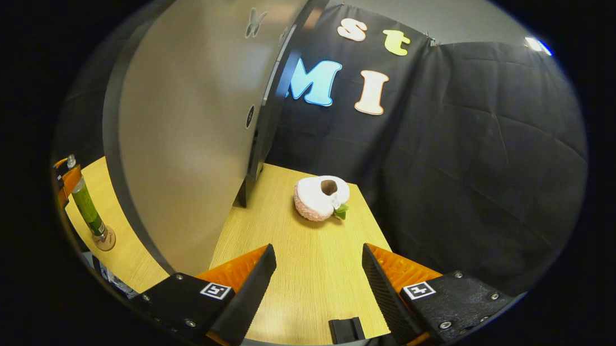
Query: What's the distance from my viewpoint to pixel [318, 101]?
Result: ~704 mm.
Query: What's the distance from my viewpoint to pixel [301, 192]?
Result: ~453 mm.
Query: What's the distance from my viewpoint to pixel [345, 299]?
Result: ~270 mm.
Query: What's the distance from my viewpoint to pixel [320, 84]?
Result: ~695 mm.
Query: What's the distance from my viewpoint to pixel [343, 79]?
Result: ~712 mm.
